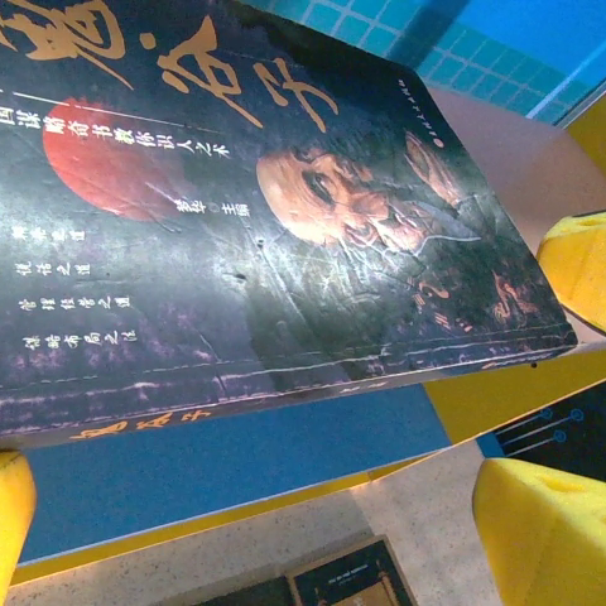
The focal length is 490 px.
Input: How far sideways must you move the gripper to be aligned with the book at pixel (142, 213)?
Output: left by 2.5 centimeters
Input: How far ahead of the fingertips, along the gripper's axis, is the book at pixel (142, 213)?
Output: ~4.1 centimeters
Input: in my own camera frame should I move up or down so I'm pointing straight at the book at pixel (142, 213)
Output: up
